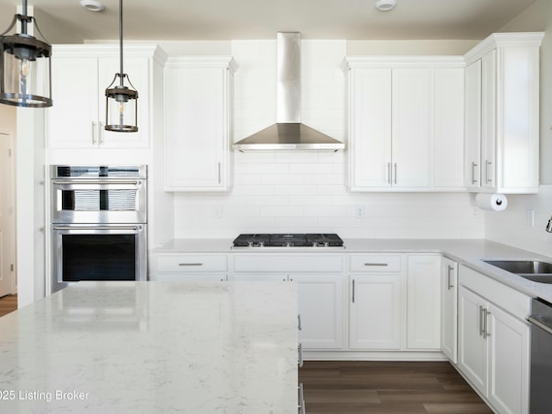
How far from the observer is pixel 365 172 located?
3.63 m

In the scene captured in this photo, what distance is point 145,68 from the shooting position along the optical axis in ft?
11.1

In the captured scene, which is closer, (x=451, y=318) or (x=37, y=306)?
(x=37, y=306)

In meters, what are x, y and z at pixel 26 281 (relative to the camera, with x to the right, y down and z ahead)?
(-1.87, 0.56, 3.36)

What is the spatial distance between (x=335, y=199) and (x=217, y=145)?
115 cm

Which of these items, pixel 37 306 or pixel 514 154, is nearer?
pixel 37 306

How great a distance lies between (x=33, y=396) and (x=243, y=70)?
11.0 ft

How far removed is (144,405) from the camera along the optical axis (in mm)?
984

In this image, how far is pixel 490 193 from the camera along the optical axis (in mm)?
3195

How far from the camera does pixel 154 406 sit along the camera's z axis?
98cm

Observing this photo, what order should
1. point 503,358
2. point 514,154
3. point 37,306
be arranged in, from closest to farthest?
point 37,306 → point 503,358 → point 514,154

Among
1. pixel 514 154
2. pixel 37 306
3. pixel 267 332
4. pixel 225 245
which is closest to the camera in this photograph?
pixel 267 332

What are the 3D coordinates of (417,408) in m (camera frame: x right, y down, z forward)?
(0.88, 1.26, 2.72)

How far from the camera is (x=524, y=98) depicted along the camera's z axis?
10.0 feet

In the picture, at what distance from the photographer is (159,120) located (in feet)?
11.6

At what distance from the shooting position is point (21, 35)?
1203 mm

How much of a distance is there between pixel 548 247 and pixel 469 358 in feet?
3.05

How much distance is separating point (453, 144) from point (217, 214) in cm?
212

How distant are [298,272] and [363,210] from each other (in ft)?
3.18

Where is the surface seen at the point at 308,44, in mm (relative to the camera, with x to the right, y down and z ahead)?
(295, -1451, 3916)

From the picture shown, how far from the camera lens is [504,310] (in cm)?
234

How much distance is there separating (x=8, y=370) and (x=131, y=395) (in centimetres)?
39

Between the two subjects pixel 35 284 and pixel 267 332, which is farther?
pixel 35 284
